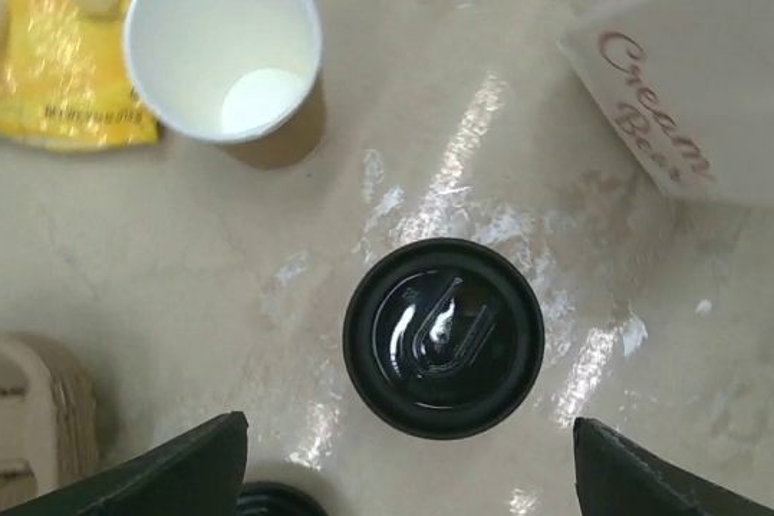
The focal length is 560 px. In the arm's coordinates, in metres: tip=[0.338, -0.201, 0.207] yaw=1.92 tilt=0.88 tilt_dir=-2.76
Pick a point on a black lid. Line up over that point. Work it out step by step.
Black lid: pixel (444, 326)
Going straight down, the gripper lands at: (422, 404)
Gap right in the picture ≈ 0.010 m
Gap up in the picture ≈ 0.033 m
Picture right, in the arm's axes = (cos(yaw), sin(yaw)) = (cos(1.92), sin(1.92)) = (-0.342, 0.940)
Picture up, in the arm's axes = (-sin(yaw), cos(yaw)) = (-0.940, -0.342)
Move = gap right × picture right + gap up × picture up = 0.010 × (-0.342, 0.940) + 0.033 × (-0.940, -0.342) = (-0.034, -0.002) m
Target = tip + move = (0.338, -0.201) + (-0.034, -0.002) = (0.304, -0.203) m
Distance to move = √((-0.034)² + (-0.002)²) = 0.034 m
Lined up before moving (within 0.02 m)? 0.034 ≥ 0.02, so no
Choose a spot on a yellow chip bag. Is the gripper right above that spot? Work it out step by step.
Yellow chip bag: pixel (50, 88)
Going straight down, the gripper lands at: (422, 404)
Gap right in the picture ≈ -0.215 m
Gap up in the picture ≈ 0.172 m
Picture right, in the arm's axes = (cos(yaw), sin(yaw)) = (cos(1.92), sin(1.92)) = (-0.342, 0.940)
Picture up, in the arm's axes = (-sin(yaw), cos(yaw)) = (-0.940, -0.342)
Move = gap right × picture right + gap up × picture up = -0.215 × (-0.342, 0.940) + 0.172 × (-0.940, -0.342) = (-0.088, -0.261) m
Target = tip + move = (0.338, -0.201) + (-0.088, -0.261) = (0.250, -0.462) m
Distance to move = √((-0.088)² + (-0.261)²) = 0.275 m
Lined up (within 0.02 m)? 0.275 ≥ 0.02, so no
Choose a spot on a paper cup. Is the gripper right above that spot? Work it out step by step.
Paper cup: pixel (223, 61)
Going straight down, the gripper lands at: (422, 404)
Gap right in the picture ≈ -0.113 m
Gap up in the picture ≈ 0.182 m
Picture right, in the arm's axes = (cos(yaw), sin(yaw)) = (cos(1.92), sin(1.92)) = (-0.342, 0.940)
Picture up, in the arm's axes = (-sin(yaw), cos(yaw)) = (-0.940, -0.342)
Move = gap right × picture right + gap up × picture up = -0.113 × (-0.342, 0.940) + 0.182 × (-0.940, -0.342) = (-0.132, -0.168) m
Target = tip + move = (0.338, -0.201) + (-0.132, -0.168) = (0.206, -0.369) m
Distance to move = √((-0.132)² + (-0.168)²) = 0.214 m
Lined up (within 0.02 m)? 0.214 ≥ 0.02, so no
